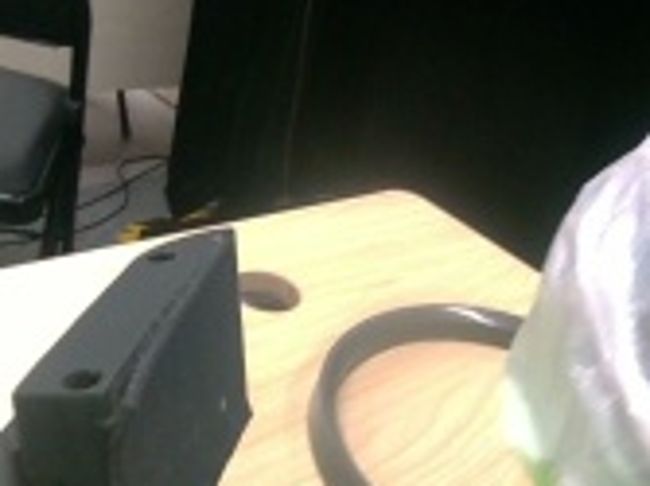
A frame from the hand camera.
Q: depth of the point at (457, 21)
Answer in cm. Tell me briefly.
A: The point at (457, 21) has a depth from the camera of 155.1 cm.
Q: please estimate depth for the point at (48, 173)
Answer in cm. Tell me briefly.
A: The depth of the point at (48, 173) is 117.1 cm.
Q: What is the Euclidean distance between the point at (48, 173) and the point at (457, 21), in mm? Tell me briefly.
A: distance from the point at (48, 173) to the point at (457, 21) is roughly 788 mm
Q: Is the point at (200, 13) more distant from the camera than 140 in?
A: Nope
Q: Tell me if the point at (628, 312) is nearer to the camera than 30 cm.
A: Yep
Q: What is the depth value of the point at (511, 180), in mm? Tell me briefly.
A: Relative to the camera, the point at (511, 180) sits at a depth of 1514 mm.
